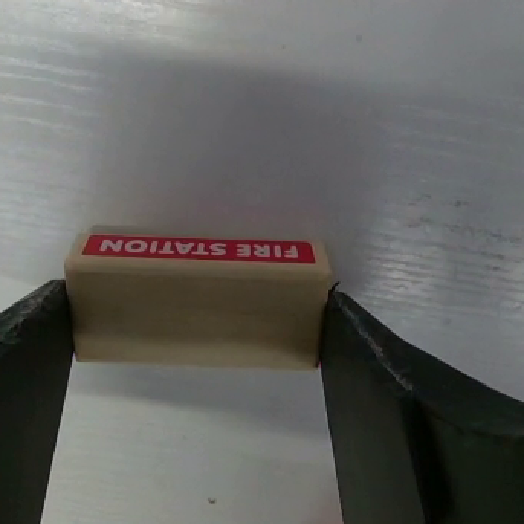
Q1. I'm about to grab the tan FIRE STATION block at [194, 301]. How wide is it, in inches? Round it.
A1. Approximately 1 in.

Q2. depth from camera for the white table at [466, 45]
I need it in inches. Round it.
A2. Approximately 5 in.

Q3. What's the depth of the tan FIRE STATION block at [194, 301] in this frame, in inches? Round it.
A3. Approximately 5 in.

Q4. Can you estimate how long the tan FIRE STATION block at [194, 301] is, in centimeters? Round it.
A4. Approximately 6 cm.

